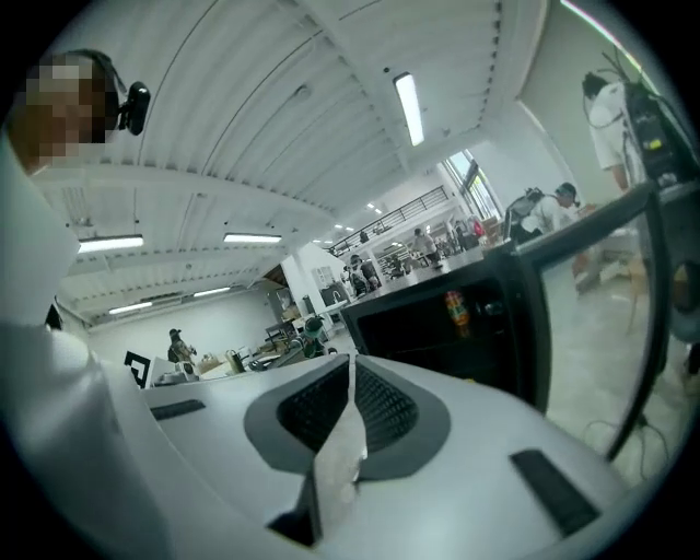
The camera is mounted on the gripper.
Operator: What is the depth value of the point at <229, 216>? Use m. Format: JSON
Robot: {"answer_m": 2.11}
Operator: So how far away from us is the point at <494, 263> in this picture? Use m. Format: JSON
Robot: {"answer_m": 0.20}
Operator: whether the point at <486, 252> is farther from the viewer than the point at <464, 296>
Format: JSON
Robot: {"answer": false}
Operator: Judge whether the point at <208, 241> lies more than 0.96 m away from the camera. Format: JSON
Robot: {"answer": true}
